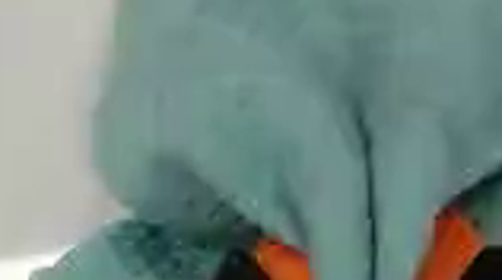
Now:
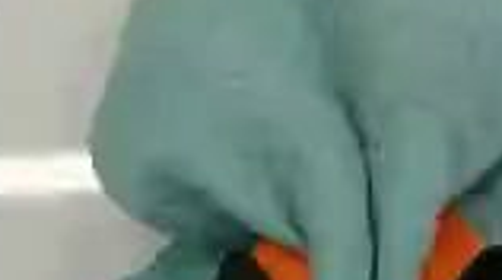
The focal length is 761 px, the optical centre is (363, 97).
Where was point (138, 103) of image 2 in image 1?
moved
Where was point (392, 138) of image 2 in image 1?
moved
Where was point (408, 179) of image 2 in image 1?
moved
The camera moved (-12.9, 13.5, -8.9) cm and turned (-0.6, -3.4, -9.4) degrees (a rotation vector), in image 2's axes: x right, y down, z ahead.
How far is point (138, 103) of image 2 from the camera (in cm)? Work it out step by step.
Same point in image 1: it moved, so can't triangulate
Depth by eye ≈ 17.0 cm
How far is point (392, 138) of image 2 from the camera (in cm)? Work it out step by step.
Same point in image 1: it moved, so can't triangulate
Depth by eye ≈ 15.2 cm
